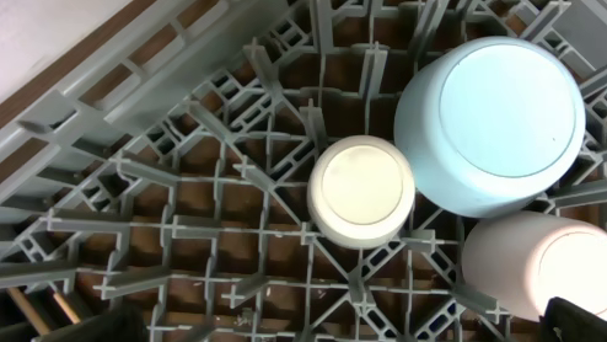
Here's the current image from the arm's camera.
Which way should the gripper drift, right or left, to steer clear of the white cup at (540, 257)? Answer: left
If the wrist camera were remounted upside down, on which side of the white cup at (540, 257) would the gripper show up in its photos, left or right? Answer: right
